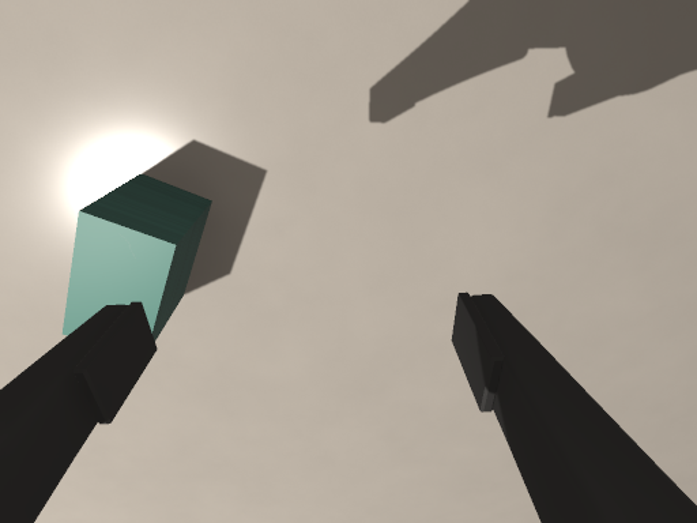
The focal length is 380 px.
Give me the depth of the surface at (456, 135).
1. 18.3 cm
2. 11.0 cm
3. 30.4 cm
1

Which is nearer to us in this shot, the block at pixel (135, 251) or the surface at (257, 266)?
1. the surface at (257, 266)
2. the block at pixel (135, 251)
2

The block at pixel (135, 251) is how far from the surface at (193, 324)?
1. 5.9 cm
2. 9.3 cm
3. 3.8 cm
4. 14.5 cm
2

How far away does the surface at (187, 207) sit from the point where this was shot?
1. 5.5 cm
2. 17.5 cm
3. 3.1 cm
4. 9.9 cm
2

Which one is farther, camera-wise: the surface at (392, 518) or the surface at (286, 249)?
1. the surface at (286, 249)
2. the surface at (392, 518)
2

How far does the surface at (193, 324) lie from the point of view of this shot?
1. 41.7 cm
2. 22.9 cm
2

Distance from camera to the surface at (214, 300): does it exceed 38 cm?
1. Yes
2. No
2

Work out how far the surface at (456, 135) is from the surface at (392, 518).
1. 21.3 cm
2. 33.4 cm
2

